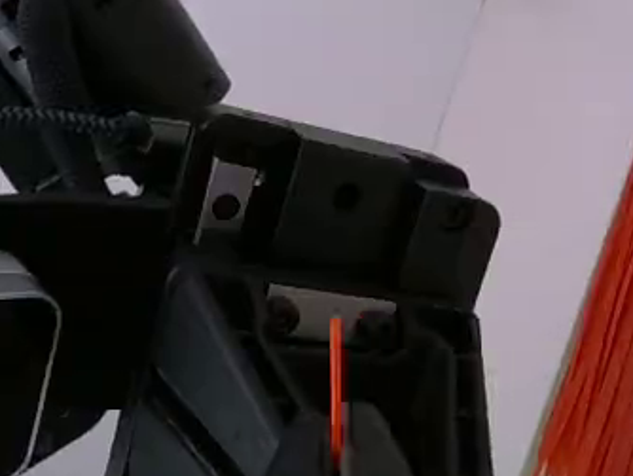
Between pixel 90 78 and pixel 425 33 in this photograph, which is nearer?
pixel 90 78

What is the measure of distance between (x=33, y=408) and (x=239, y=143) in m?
0.067

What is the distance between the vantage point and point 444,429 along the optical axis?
13.4 centimetres

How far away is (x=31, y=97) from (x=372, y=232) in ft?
0.370

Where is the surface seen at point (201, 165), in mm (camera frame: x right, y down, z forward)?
(-24, -15, 158)

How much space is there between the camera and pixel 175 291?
0.142 m

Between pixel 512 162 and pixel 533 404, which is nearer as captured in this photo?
pixel 533 404

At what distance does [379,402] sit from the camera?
0.489 ft

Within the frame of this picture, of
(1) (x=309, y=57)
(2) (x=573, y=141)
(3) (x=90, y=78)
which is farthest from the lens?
(1) (x=309, y=57)

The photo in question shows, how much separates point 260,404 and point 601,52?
1.913 ft

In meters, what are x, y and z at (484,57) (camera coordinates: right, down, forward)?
(0.195, -0.210, 0.847)

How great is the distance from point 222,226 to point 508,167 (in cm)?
58.8

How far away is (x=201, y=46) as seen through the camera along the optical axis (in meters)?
0.221

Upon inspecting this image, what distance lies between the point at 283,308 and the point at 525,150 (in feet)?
1.919

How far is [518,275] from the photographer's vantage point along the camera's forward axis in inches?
24.94

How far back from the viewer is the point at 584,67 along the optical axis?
2.079ft

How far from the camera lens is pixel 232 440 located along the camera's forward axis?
127 mm

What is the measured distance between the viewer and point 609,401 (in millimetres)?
469

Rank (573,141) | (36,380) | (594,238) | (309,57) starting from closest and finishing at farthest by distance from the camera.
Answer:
(36,380) < (594,238) < (573,141) < (309,57)

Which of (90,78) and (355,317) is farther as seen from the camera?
(90,78)

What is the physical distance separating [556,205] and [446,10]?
0.387 m

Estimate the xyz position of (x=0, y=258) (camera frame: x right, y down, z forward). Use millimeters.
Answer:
(-62, 4, 149)

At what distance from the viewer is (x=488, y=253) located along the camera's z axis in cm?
16.5
